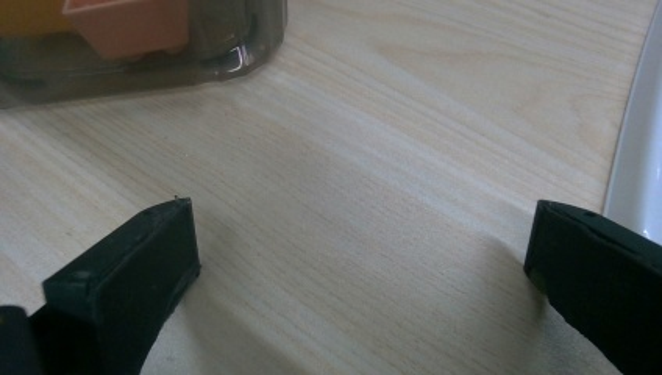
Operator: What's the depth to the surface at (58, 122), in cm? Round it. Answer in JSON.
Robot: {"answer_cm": 12}
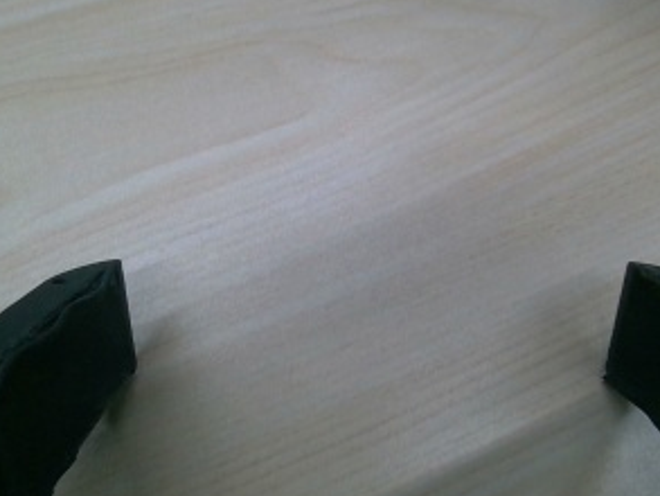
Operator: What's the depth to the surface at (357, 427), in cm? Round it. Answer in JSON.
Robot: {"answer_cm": 9}
